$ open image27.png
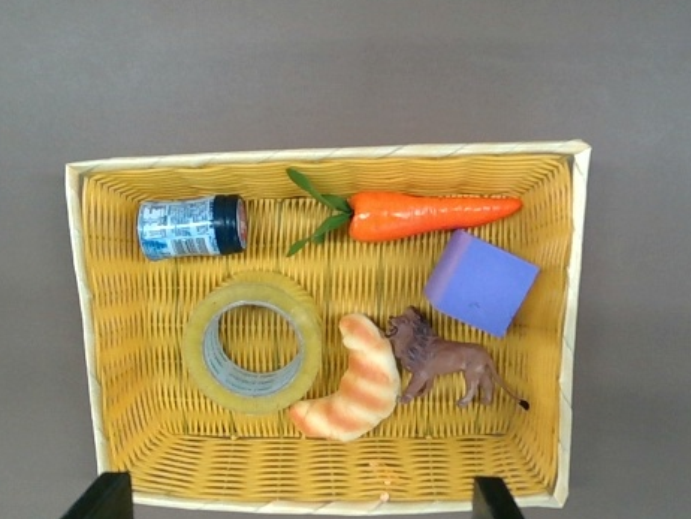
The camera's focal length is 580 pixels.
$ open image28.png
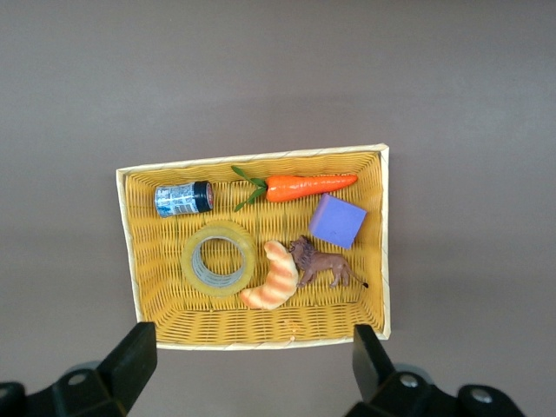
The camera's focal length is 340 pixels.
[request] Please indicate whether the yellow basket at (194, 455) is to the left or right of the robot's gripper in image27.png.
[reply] left
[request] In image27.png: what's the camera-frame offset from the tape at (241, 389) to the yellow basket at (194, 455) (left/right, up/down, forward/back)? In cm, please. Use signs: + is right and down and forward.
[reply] [-4.7, +6.5, +3.2]
